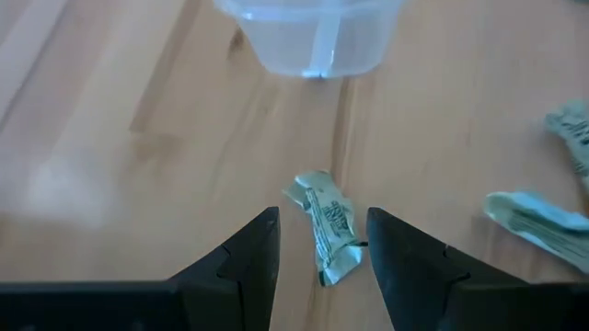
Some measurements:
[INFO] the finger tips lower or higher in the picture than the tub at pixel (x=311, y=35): lower
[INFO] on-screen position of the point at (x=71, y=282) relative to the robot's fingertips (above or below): below
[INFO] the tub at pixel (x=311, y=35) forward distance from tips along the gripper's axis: 0.038 meters
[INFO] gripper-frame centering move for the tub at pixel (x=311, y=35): left: 0.004 meters, up: 0.065 meters
